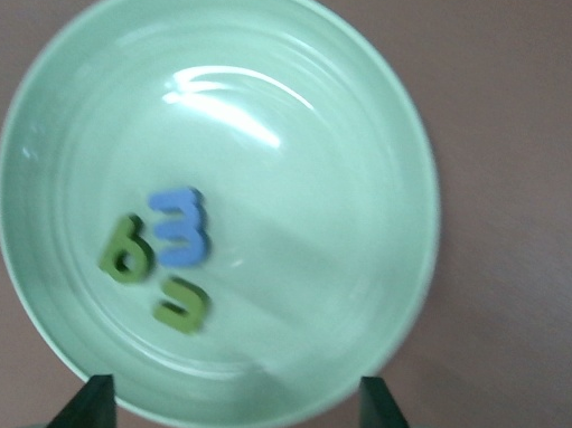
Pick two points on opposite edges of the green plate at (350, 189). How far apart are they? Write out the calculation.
True size ~ 19.7 cm
Opposite edges: (21, 301), (412, 105)
Apparent size = sqrt((412 - 21)**2 + (301 - 105)**2) = 437 px
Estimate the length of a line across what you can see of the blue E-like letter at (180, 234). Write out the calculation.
True size ~ 3.7 cm
Opposite edges: (174, 190), (185, 266)
Apparent size = sqrt((185 - 174)**2 + (266 - 190)**2) = 77 px
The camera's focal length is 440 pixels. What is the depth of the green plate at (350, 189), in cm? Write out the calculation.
Distance = focal length * true size / apparent size = 440 * 19.7 / 437 = 19.8 cm
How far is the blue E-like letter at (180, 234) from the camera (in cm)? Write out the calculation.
Distance = focal length * true size / apparent size = 440 * 3.7 / 77 = 21.1 cm
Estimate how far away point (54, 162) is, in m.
0.210
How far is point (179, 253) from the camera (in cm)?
21.1
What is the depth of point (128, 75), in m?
0.200
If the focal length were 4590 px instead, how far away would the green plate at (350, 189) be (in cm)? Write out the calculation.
Distance = focal length * true size / apparent size = 4590 * 19.7 / 437 = 206.9 cm
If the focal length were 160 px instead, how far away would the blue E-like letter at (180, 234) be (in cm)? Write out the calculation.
Distance = focal length * true size / apparent size = 160 * 3.7 / 77 = 7.7 cm
